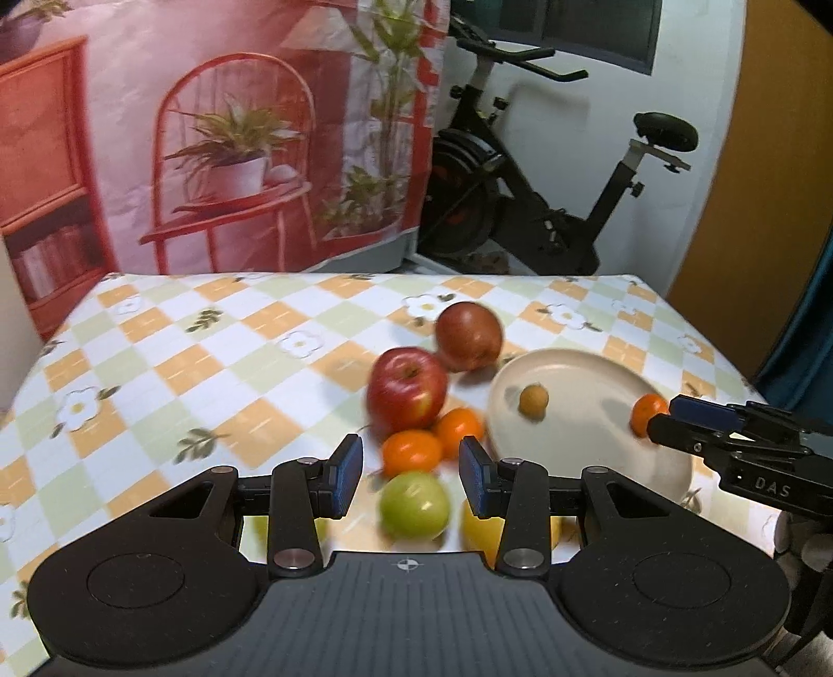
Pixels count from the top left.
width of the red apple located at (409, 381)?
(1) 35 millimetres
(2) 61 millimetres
(2) 61 millimetres
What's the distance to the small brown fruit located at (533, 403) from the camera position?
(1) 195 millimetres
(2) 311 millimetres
(2) 311 millimetres
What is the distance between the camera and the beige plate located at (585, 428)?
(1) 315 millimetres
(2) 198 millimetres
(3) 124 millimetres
(1) 315 millimetres
